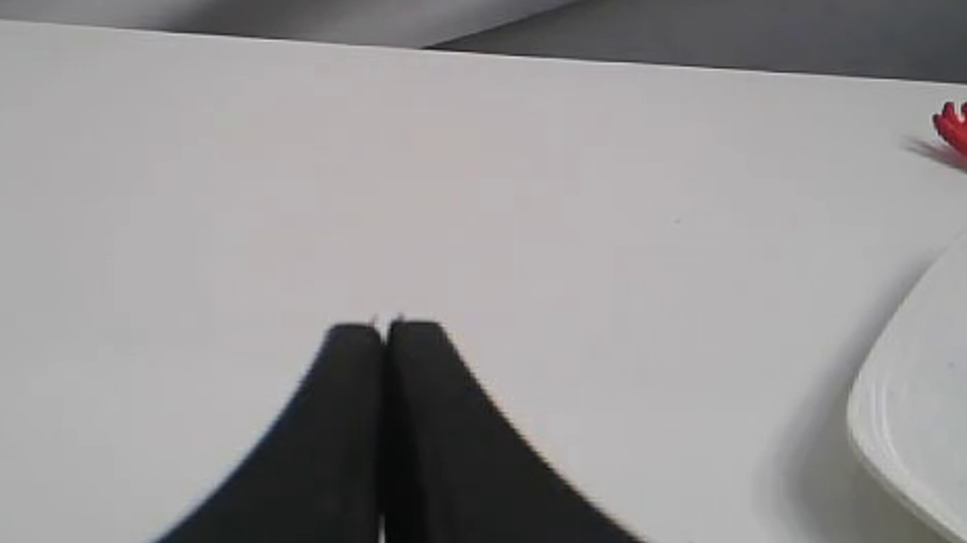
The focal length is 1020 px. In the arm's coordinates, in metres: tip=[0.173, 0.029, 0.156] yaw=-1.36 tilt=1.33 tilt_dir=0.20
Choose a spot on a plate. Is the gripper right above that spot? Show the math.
Plate: at (947, 408)
Going straight down, the gripper lands: below the picture
Gap right in the picture ≈ 0.222 m
Gap up in the picture ≈ 0.187 m
Picture right, in the arm's axes = (cos(yaw), sin(yaw)) = (cos(-1.36), sin(-1.36)) = (0.209, -0.978)
Picture up, in the arm's axes = (-sin(yaw), cos(yaw)) = (0.978, 0.209)
Move = gap right * picture right + gap up * picture up = 0.222 * (0.209, -0.978) + 0.187 * (0.978, 0.209) = (0.229, -0.178) m
Target = tip + move = (0.173, 0.029) + (0.229, -0.178) = (0.402, -0.149) m
Distance to move = sqrt(0.229^2 + (-0.178)^2) = 0.290 m
Lined up (within 0.02 m)? 0.290 >= 0.02, so no
